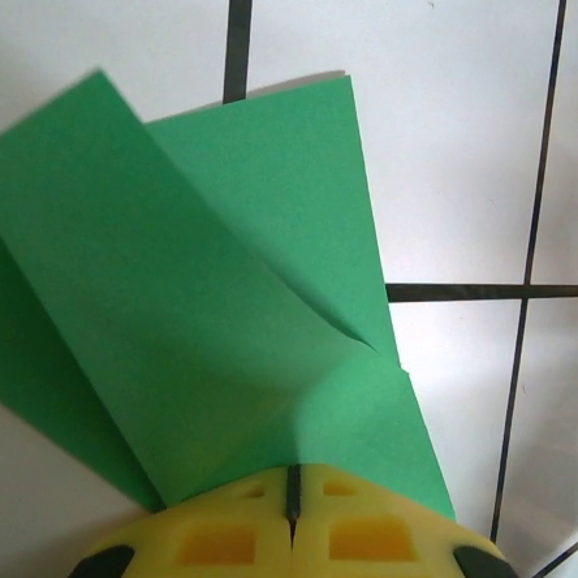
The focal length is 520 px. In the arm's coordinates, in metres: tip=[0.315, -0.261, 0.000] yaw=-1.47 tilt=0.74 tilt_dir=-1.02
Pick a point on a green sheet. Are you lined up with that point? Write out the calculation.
Green sheet: pixel (224, 378)
Where the gripper would land if lowered straight down: (288, 485)
Error right in the image: about -0.015 m
Error up in the image: about 0.024 m
Image right, in the arm's axes = (cos(yaw), sin(yaw)) = (cos(-1.47), sin(-1.47)) = (0.101, -0.995)
Image up, in the arm's axes = (-sin(yaw), cos(yaw)) = (0.995, 0.101)
Move = error right * image right + error up * image up = -0.015 * (0.101, -0.995) + 0.024 * (0.995, 0.101) = (0.022, 0.017) m
Target = tip + move = (0.315, -0.261) + (0.022, 0.017) = (0.337, -0.244) m
Distance to move = sqrt(0.022^2 + 0.017^2) = 0.028 m
Lined up (within 0.02 m)? 0.028 >= 0.02, so no
